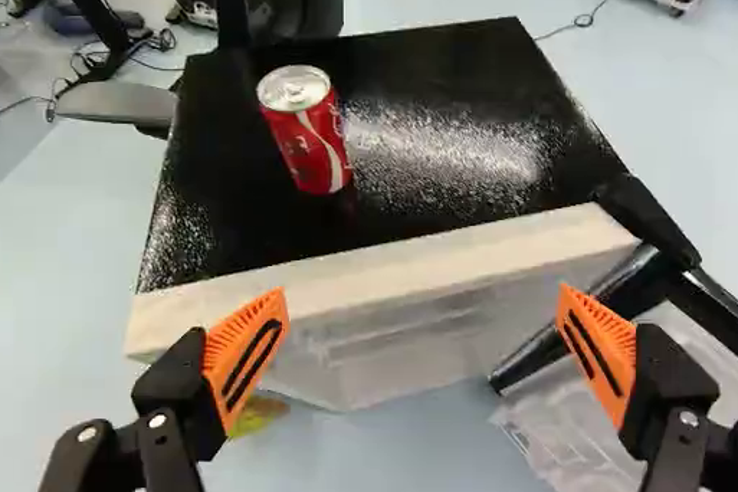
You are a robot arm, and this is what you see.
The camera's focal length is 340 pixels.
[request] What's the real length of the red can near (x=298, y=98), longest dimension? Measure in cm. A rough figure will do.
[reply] 12 centimetres
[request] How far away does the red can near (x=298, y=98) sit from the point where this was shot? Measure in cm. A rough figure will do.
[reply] 27 centimetres
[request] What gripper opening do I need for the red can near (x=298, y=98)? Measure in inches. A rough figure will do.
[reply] 2 inches
